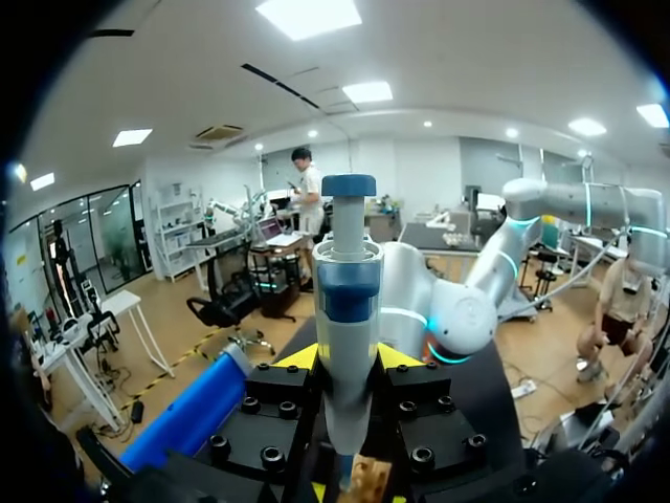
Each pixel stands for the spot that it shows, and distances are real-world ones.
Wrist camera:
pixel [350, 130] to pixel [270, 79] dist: 8.9ft
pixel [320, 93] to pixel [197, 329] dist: 10.9ft
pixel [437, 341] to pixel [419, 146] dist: 17.3ft
